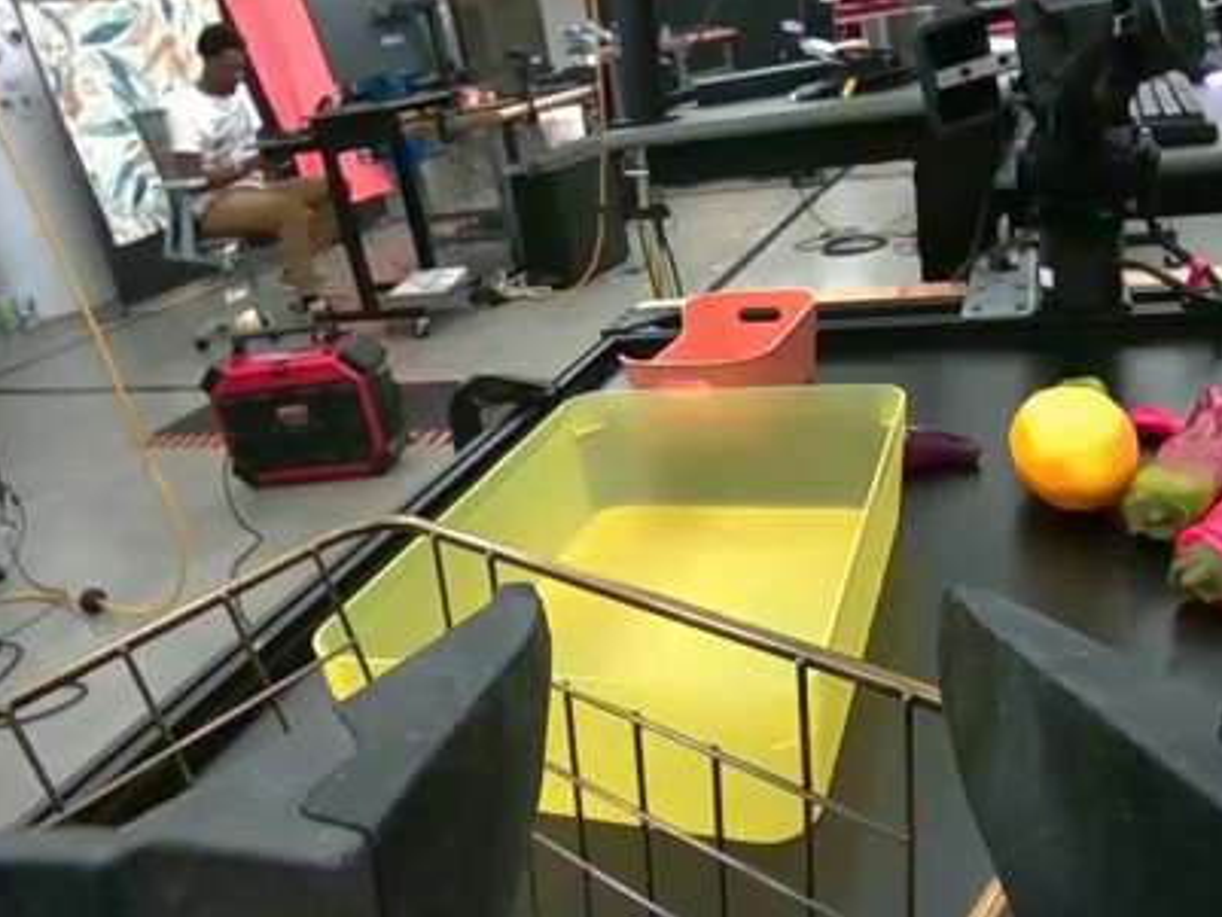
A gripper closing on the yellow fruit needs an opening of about 6.2 cm.
